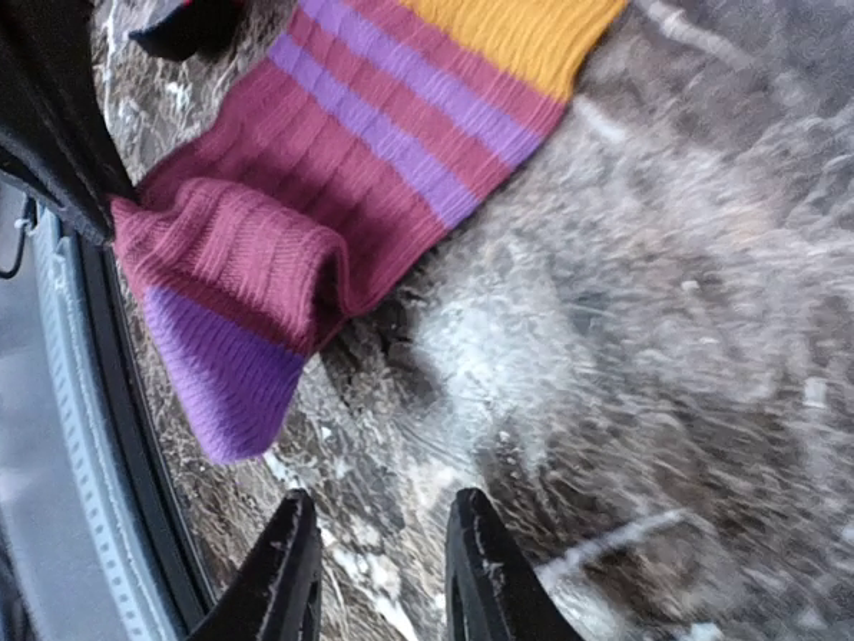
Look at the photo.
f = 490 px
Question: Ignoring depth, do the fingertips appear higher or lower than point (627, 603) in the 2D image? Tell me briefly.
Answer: In the 2D image, the fingertips appear higher than point (627, 603).

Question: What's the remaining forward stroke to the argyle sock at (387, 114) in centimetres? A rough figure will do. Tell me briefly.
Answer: Roughly 8cm.

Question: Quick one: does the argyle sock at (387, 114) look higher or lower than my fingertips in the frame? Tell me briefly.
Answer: In the frame, the argyle sock at (387, 114) appears higher than the fingertips.

